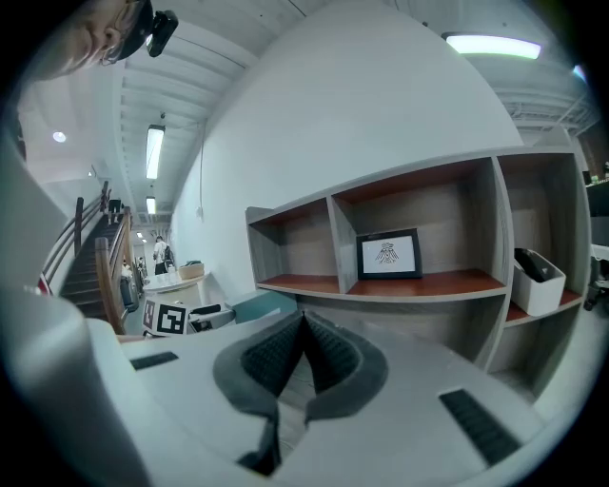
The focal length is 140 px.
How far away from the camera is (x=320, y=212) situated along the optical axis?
0.44m

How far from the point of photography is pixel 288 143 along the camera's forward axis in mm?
512

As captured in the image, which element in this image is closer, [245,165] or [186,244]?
[245,165]

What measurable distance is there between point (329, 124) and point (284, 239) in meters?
0.44

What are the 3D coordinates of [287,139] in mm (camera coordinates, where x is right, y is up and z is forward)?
(-68, 423, 515)

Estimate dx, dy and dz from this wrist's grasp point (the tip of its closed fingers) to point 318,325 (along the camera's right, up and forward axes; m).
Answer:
(0.016, -0.003, -0.019)

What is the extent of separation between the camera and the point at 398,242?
0.30m

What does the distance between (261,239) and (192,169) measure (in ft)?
6.07

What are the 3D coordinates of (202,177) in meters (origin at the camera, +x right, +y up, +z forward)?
(-1.026, 0.649, 1.191)

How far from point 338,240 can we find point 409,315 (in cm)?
28.4

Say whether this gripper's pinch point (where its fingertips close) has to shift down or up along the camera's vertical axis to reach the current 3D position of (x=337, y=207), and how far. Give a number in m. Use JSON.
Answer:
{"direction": "up", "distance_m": 0.124}

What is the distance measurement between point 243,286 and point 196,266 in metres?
0.38

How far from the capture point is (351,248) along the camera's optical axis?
0.33 metres

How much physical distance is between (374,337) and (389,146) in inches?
21.44

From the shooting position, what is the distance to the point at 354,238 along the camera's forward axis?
1.161 feet

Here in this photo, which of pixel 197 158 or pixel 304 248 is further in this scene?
pixel 197 158

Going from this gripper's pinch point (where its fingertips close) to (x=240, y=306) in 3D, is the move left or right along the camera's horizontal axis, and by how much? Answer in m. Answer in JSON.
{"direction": "left", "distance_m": 0.161}

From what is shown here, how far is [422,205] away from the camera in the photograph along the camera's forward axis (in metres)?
0.27

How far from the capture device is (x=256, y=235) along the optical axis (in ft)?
1.59

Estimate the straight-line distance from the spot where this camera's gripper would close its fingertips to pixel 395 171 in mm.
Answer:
256

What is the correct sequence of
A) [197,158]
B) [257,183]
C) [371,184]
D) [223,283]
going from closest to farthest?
[371,184] → [257,183] → [223,283] → [197,158]

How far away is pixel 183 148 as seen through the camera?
154.4 cm

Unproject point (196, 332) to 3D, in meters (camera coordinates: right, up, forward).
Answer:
(-0.220, -0.185, 0.222)

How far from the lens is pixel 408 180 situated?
0.22 meters

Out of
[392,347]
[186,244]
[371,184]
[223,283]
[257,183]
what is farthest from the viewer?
[186,244]

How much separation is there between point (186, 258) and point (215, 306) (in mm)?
2214

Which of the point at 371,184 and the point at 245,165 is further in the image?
the point at 245,165
